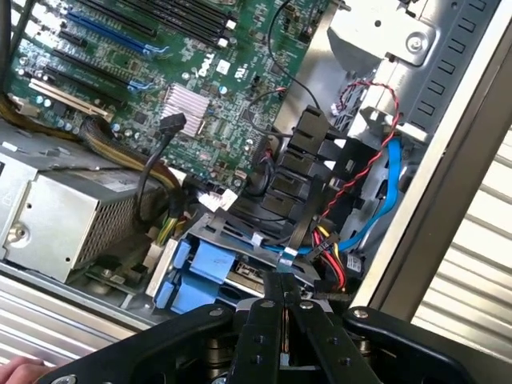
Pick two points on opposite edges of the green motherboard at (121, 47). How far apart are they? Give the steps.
Physical size ≈ 28.6 cm
Edge pixels: (31, 15), (280, 105)
Size in pixels = √((280 − 31)² + (105 − 15)²) = 265 px
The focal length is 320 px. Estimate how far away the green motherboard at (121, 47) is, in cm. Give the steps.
Depth = focal length × physical size ÷ size in pixels = 320 × 28.6 ÷ 265 = 34.5 cm
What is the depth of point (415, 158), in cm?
21.5
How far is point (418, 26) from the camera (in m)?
0.266
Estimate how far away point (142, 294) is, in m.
0.243
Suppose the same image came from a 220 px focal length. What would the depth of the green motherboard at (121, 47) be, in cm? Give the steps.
Depth = focal length × physical size ÷ size in pixels = 220 × 28.6 ÷ 265 = 23.7 cm
